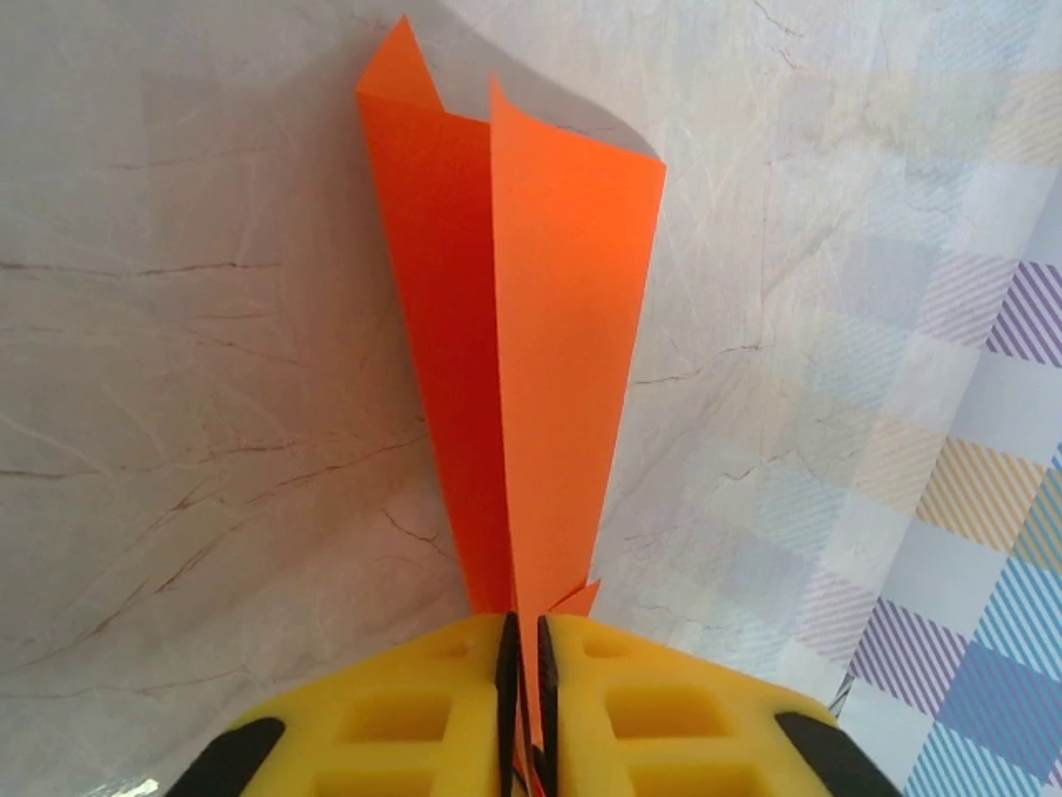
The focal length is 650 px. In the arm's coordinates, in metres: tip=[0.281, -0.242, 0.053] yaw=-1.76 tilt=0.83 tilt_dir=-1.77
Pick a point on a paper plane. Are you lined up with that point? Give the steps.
Paper plane: pixel (540, 332)
Where the gripper would land, going straight down: (373, 539)
Gap right in the picture ≈ 0.030 m
Gap up in the picture ≈ 0.033 m
Picture right, in the arm's axes = (cos(yaw), sin(yaw)) = (cos(-1.76), sin(-1.76)) = (-0.188, -0.982)
Picture up, in the arm's axes = (-sin(yaw), cos(yaw)) = (0.982, -0.188)
Move = gap right × picture right + gap up × picture up = 0.030 × (-0.188, -0.982) + 0.033 × (0.982, -0.188) = (0.027, -0.036) m
Goal = tip + move = (0.281, -0.242) + (0.027, -0.036) = (0.308, -0.278) m
Distance to move = √(0.027² + (-0.036)²) = 0.045 m
Lined up (within 0.02 m)? 0.045 ≥ 0.02, so no
